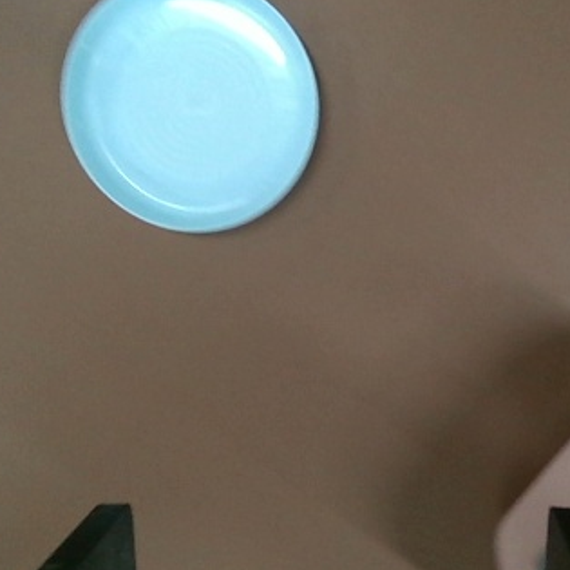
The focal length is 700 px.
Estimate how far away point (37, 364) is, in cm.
57.1
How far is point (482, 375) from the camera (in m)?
0.582
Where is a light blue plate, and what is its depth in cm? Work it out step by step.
Position in the image: (187, 84)
Edges: (62, 101), (317, 101)
Size in the image = 317 - 62 = 255 px
Physical size ≈ 18.9 cm
Depth = focal length * physical size / size in the image = 700 * 18.9 / 255 = 51.9 cm
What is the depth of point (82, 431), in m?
0.584
